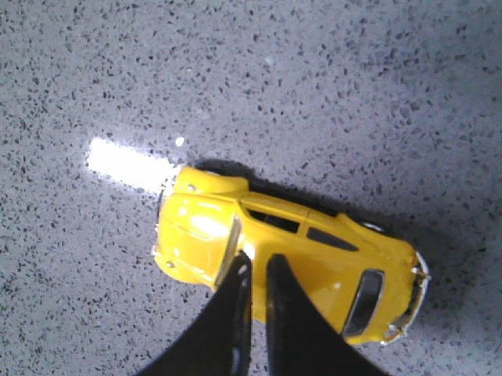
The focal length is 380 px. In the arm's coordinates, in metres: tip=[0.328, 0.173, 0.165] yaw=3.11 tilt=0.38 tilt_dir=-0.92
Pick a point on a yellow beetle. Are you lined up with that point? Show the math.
Yellow beetle: pixel (365, 278)
Where the gripper would land: (284, 244)
Offset right in the picture ≈ 0.032 m
Offset up in the picture ≈ -0.003 m
Picture right, in the arm's axes = (cos(yaw), sin(yaw)) = (cos(3.11), sin(3.11)) = (-1.000, 0.032)
Picture up, in the arm's axes = (-sin(yaw), cos(yaw)) = (-0.032, -1.000)
Move = offset right * picture right + offset up * picture up = 0.032 * (-1.000, 0.032) + (-0.003) * (-0.032, -1.000) = (-0.032, 0.004) m
New position = tip + move = (0.328, 0.173) + (-0.032, 0.004) = (0.296, 0.177) m
Length of the move = sqrt((-0.032)^2 + 0.004^2) = 0.032 m
Lined up (within 0.02 m)? 0.032 >= 0.02, so no
